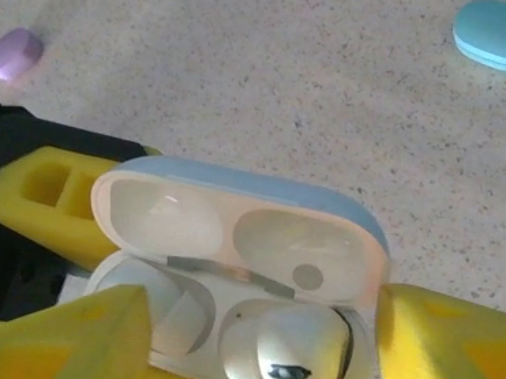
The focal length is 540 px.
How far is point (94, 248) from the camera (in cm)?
12.0
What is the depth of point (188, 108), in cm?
45.9
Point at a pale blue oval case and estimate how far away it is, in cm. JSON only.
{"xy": [499, 33], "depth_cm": 35.4}
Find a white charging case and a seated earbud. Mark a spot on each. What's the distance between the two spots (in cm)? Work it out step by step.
White charging case: pixel (254, 243), depth ≈ 9.9 cm
Seated earbud: pixel (289, 349), depth ≈ 9.1 cm
Gap across the image ≈ 1.7 cm
Depth gap = 9.9 − 9.1 = 0.8 cm
Straight-line distance = √(gap across the image² + depth gap²) = √(1.7² + 0.8²) = 1.9 cm
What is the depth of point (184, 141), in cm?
44.7
